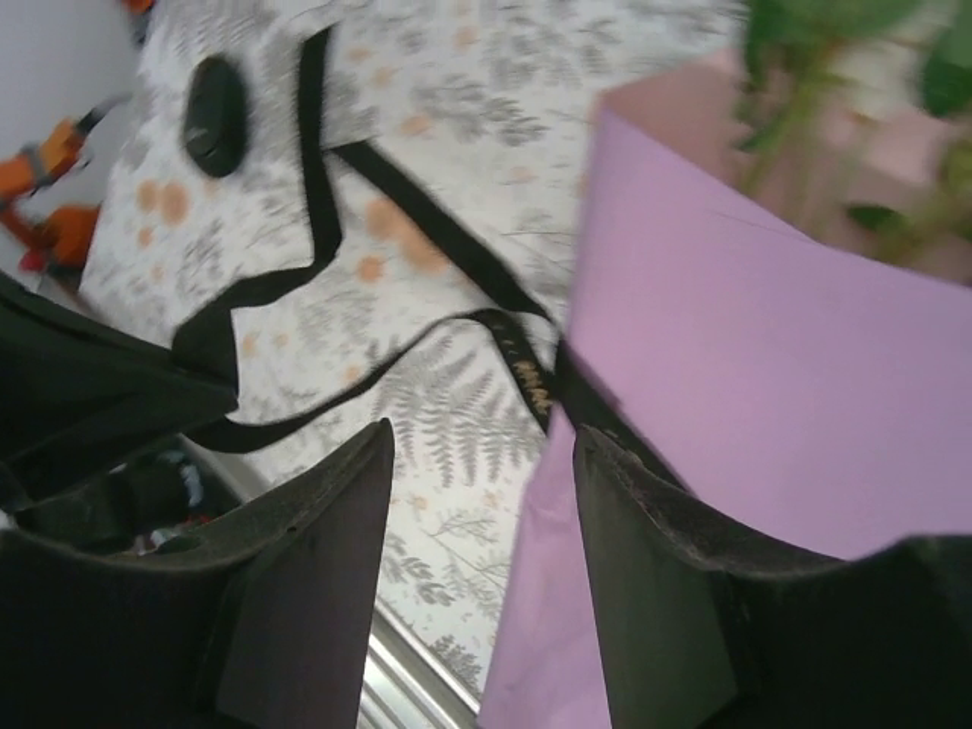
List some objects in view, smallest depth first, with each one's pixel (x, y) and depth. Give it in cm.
black ribbon: [205, 342]; 24.2 cm
green plant: [801, 58]; 25.5 cm
pink wrapping paper: [817, 397]; 26.1 cm
black computer mouse: [214, 128]; 46.7 cm

